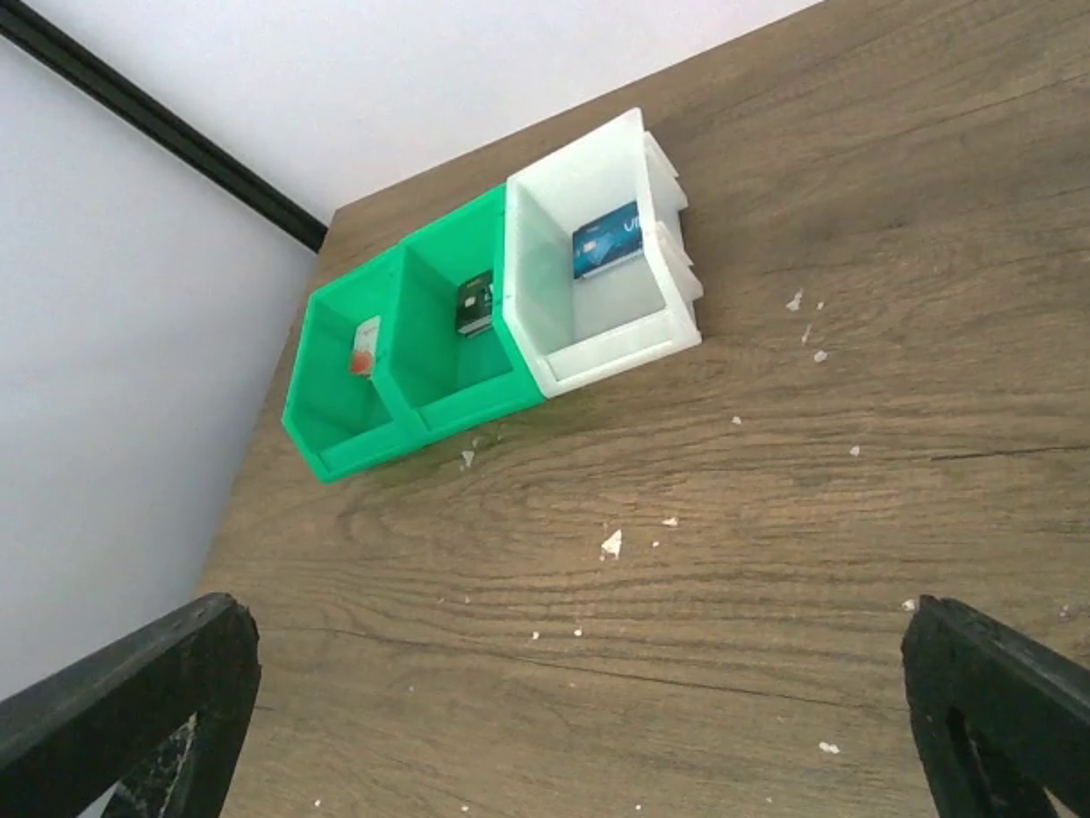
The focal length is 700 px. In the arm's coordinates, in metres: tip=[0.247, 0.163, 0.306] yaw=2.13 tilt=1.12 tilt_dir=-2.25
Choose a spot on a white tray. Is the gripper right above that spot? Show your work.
White tray: pixel (618, 342)
Going straight down, the gripper lands at: (966, 780)
Error right in the image ≈ -0.132 m
Error up in the image ≈ 0.258 m
Image right, in the arm's axes = (cos(yaw), sin(yaw)) = (cos(2.13), sin(2.13)) = (-0.531, 0.848)
Image up, in the arm's axes = (-sin(yaw), cos(yaw)) = (-0.848, -0.531)
Move = error right × image right + error up × image up = -0.132 × (-0.531, 0.848) + 0.258 × (-0.848, -0.531) = (-0.149, -0.249) m
Target = tip + move = (0.247, 0.163) + (-0.149, -0.249) = (0.098, -0.086) m
Length of the move = √((-0.149)² + (-0.249)²) = 0.290 m
Lined up (within 0.02 m)? 0.290 ≥ 0.02, so no
